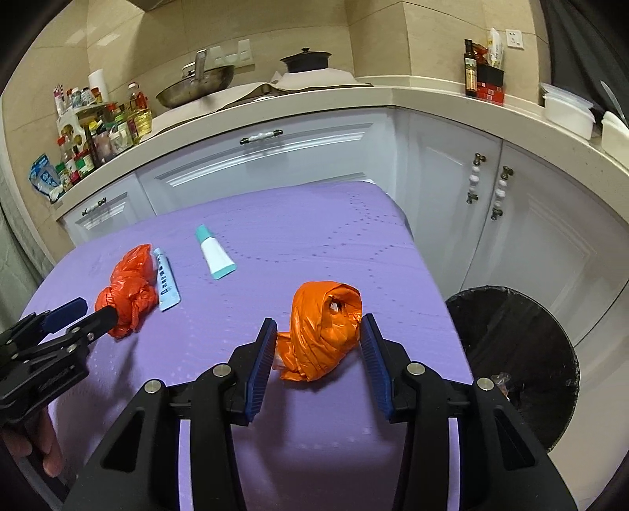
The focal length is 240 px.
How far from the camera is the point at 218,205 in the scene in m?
0.328

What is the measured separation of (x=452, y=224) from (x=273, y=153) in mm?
531

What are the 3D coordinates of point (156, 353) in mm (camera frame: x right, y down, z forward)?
(-130, 71, 152)

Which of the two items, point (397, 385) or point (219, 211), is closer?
point (397, 385)

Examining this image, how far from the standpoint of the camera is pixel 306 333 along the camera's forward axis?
0.108 metres

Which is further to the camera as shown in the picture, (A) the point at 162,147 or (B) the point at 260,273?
(A) the point at 162,147

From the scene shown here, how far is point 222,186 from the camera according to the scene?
643mm

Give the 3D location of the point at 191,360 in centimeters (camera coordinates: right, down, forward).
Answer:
(-9.1, 6.9, 14.7)

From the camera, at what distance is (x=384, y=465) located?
87 mm

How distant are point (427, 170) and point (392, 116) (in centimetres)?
21.5

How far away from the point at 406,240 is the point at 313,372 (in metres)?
0.158

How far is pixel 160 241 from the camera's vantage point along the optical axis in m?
0.283

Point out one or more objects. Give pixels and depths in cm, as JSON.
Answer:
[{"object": "red bag", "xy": [126, 291], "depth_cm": 16.2}, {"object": "black bin", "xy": [511, 354], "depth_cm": 28.6}, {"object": "crumpled orange bag", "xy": [322, 330], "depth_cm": 11.0}]

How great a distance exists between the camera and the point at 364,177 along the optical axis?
75.8 centimetres

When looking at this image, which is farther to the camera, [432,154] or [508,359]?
[432,154]

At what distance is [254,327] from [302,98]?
2.006ft

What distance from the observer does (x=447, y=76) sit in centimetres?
59.4

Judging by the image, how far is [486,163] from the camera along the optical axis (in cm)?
37.6
